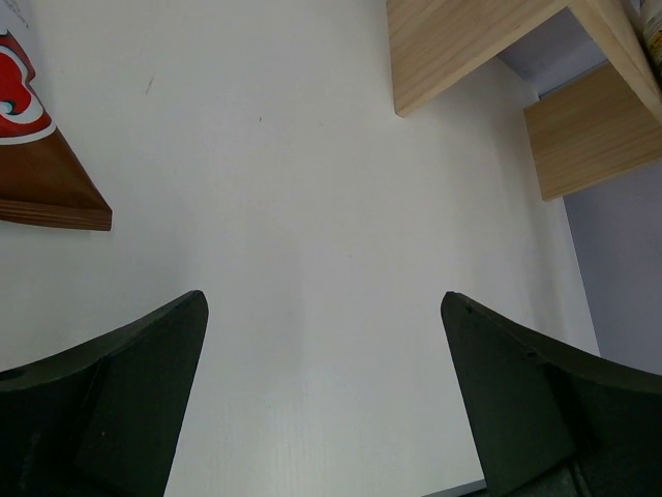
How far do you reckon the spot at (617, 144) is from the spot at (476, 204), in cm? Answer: 29.1 cm
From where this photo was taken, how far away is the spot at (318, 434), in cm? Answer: 30.8 cm
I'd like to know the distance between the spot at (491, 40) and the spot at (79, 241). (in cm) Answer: 41.0 cm
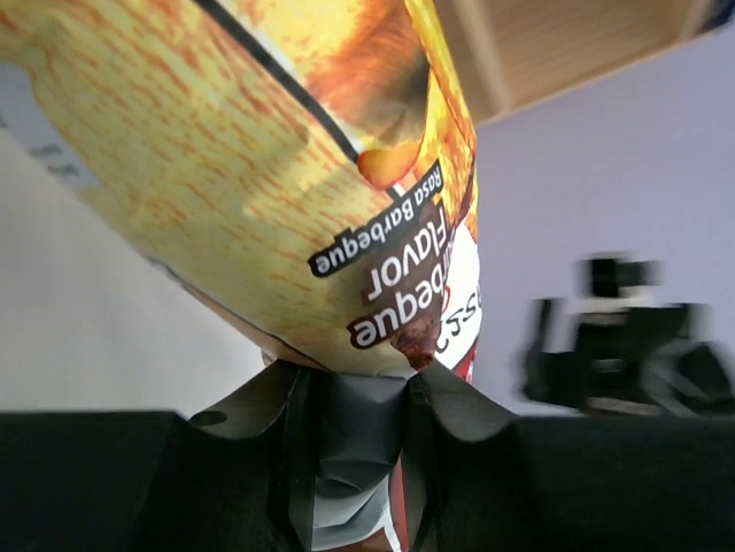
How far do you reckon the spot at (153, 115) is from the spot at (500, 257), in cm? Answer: 76.9 cm
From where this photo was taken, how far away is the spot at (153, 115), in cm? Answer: 6.6 cm
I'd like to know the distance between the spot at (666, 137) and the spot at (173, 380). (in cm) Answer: 77.4 cm
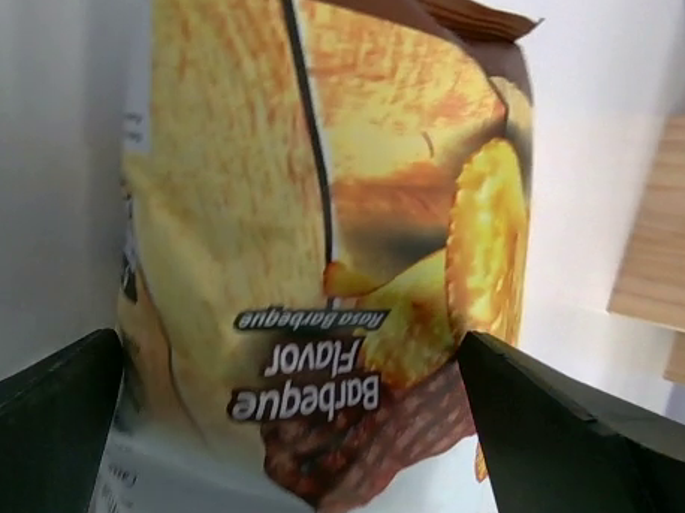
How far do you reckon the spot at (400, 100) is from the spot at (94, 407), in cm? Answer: 9.2 cm
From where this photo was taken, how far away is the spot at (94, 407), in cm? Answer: 12.4 cm
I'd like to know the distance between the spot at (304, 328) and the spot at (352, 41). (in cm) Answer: 5.7 cm
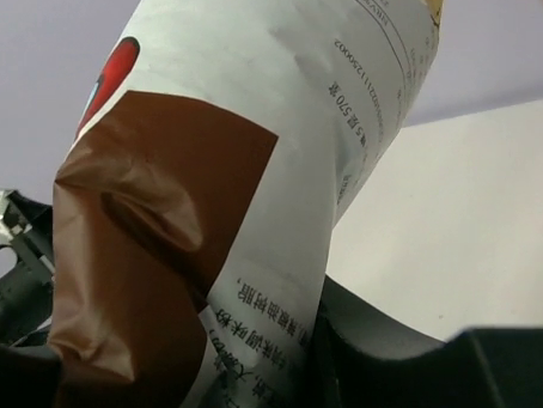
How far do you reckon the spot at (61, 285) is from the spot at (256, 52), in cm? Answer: 5.5 cm
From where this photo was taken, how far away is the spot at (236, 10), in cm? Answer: 9.3 cm
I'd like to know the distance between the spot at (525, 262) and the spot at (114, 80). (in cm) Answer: 50.7 cm
